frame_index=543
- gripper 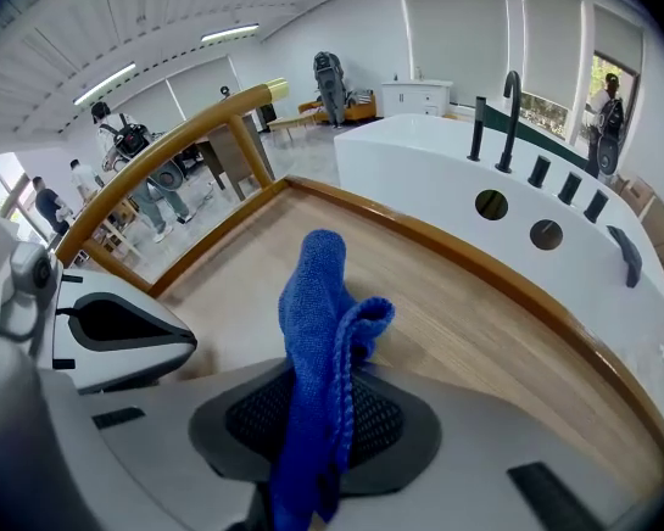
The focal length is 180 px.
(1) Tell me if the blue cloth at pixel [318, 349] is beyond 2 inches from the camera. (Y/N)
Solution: Y
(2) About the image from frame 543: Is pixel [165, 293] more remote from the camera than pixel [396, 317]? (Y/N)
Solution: Y
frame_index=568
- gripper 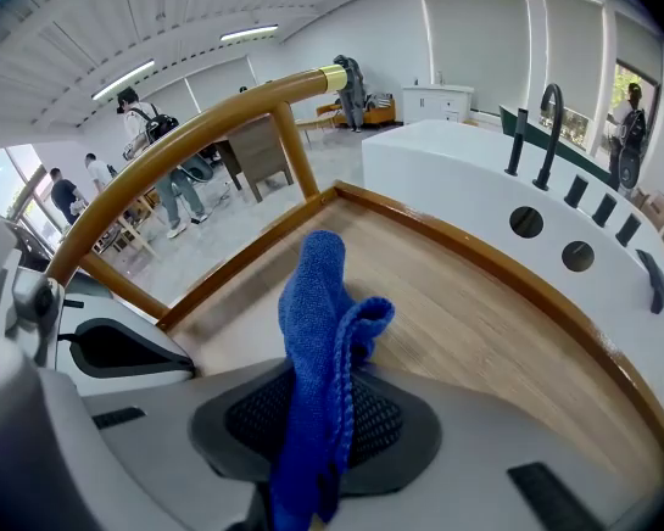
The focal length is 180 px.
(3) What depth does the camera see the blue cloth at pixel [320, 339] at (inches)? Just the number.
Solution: 3.6
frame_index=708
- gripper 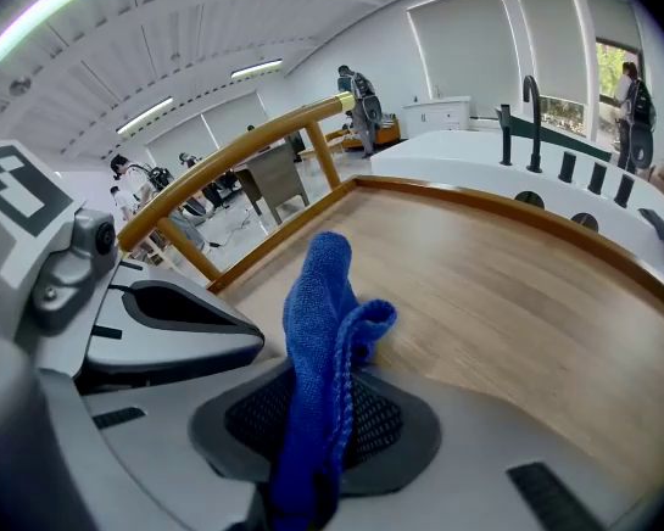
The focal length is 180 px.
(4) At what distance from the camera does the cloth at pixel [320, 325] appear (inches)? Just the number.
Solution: 3.7
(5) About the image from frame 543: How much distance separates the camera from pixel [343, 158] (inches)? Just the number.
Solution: 30.8
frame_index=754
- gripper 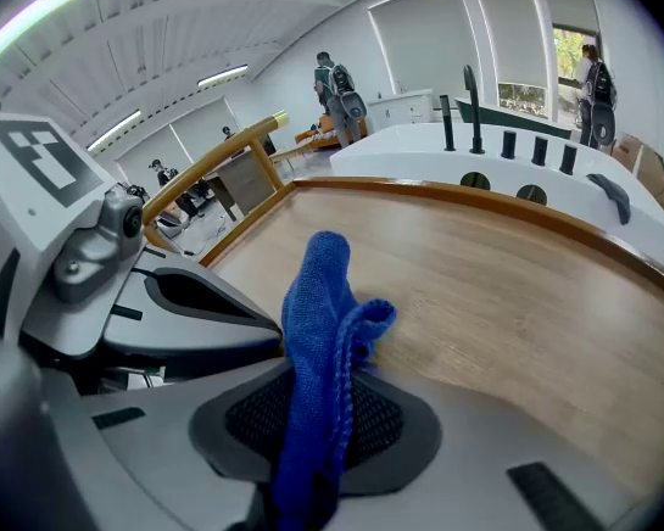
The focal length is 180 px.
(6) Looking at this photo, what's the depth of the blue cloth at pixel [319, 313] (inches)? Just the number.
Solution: 3.8
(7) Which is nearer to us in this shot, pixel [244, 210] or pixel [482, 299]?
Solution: pixel [482, 299]
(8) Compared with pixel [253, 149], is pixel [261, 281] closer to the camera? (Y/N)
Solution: Y
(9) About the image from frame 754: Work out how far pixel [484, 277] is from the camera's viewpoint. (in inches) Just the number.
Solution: 4.3
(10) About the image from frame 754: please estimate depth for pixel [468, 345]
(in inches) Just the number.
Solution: 3.4
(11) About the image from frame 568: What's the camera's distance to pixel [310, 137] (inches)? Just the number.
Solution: 128.8
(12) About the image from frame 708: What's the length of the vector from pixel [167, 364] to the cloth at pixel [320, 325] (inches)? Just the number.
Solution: 3.0
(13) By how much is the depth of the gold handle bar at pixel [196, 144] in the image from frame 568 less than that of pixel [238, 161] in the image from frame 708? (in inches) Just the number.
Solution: 3.0
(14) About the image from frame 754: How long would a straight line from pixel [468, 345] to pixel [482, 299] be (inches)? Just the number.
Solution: 1.3
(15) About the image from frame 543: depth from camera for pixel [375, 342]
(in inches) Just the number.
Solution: 4.3
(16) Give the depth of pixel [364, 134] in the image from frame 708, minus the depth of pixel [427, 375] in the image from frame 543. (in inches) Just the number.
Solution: 115.8
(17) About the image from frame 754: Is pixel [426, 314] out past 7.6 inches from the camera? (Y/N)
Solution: N
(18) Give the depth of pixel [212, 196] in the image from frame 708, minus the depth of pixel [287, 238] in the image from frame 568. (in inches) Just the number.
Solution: 136.8
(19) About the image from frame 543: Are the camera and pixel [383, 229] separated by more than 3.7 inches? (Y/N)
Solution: Y
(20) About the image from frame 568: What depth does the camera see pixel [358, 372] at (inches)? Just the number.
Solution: 3.2
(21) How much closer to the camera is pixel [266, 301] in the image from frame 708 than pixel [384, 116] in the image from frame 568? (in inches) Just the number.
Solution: 104.1
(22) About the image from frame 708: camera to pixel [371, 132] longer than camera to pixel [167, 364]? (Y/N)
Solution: Y
